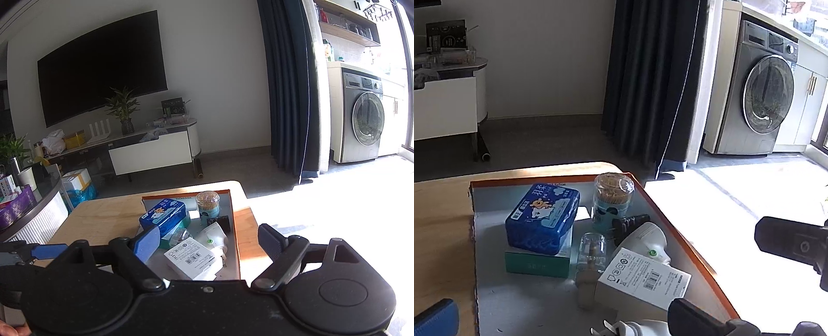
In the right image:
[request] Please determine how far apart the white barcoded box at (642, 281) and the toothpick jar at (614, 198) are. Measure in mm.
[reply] The distance from the white barcoded box at (642, 281) to the toothpick jar at (614, 198) is 130 millimeters.
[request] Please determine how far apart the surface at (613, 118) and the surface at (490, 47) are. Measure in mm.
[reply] The distance from the surface at (613, 118) to the surface at (490, 47) is 725 millimeters.
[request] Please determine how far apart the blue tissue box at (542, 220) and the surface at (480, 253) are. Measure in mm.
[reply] The distance from the blue tissue box at (542, 220) to the surface at (480, 253) is 92 millimeters.
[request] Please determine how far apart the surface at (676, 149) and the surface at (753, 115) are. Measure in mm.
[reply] The distance from the surface at (676, 149) to the surface at (753, 115) is 699 millimeters.
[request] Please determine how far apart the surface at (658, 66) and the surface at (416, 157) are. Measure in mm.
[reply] The distance from the surface at (658, 66) to the surface at (416, 157) is 1156 millimeters.
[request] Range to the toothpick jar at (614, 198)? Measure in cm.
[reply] Measured from the camera, the toothpick jar at (614, 198) is 39.2 centimeters away.
